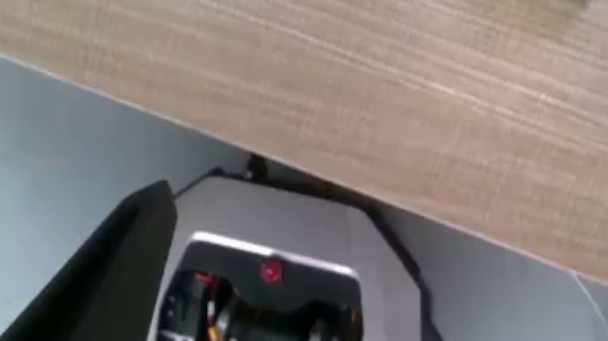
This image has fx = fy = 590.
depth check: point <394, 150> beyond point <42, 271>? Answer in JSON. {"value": false}
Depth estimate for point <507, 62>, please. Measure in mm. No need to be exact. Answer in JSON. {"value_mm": 300}
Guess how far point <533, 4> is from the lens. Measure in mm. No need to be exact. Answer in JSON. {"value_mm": 296}
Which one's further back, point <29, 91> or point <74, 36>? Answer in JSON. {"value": "point <29, 91>"}
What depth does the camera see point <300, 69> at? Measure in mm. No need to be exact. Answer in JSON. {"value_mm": 324}
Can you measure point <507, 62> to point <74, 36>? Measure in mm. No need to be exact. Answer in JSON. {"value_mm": 237}
